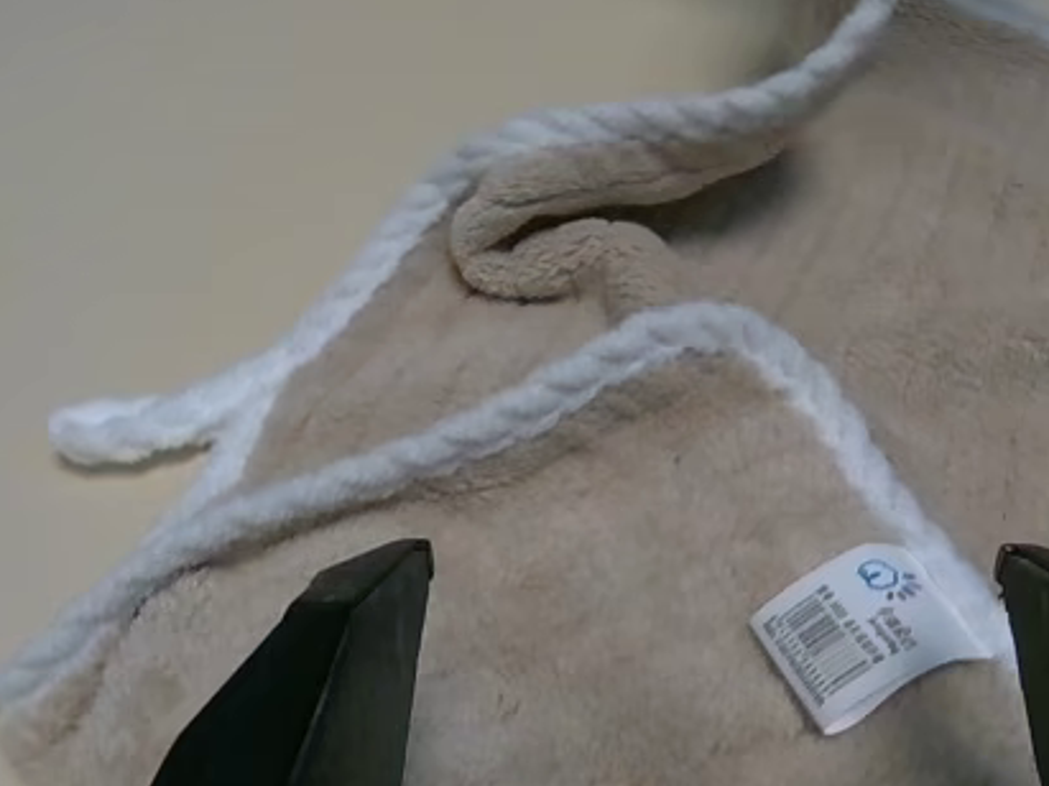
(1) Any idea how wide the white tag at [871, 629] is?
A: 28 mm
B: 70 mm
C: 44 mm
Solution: A
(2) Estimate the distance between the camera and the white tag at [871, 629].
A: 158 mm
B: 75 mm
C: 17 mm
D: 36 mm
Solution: A
